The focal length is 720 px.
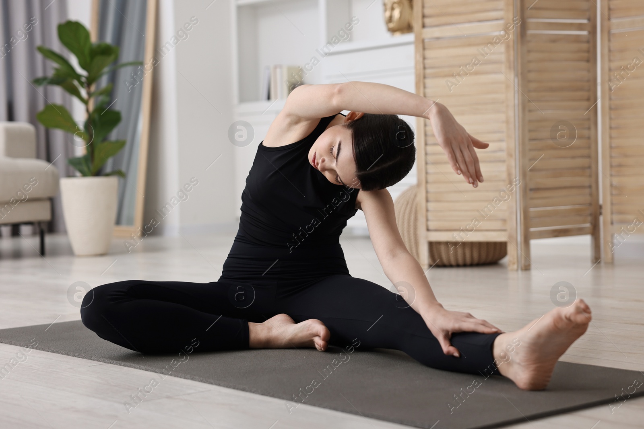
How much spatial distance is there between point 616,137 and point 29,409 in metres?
2.79

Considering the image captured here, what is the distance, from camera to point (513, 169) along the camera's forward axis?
9.98ft

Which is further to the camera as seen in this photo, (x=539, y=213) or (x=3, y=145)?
(x=3, y=145)

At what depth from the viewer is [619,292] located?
7.68 ft

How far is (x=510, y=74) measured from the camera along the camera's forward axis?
304cm

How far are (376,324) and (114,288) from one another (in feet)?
1.75

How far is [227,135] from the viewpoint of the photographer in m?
5.41

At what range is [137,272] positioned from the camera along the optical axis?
3.16 m

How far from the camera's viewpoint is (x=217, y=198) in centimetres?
536

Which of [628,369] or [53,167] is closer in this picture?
[628,369]

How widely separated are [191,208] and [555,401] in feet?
14.2

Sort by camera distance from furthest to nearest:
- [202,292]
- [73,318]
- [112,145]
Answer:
[112,145]
[73,318]
[202,292]

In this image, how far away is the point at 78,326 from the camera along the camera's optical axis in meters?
1.92

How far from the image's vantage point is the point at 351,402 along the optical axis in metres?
1.13

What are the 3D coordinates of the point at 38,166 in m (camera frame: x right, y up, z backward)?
(-1.57, 0.27, -3.99)

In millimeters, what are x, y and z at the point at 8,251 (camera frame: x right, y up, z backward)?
(-1907, -227, -4363)

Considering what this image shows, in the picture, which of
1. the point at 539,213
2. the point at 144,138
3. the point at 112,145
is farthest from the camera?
the point at 144,138

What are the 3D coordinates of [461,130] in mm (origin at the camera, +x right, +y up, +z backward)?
(213, 130, -1101)

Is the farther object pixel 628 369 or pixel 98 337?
pixel 98 337

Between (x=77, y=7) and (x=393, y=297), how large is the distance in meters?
5.14

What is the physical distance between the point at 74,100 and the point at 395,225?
16.3 feet

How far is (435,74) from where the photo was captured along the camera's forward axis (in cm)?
317

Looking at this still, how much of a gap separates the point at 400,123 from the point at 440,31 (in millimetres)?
1964
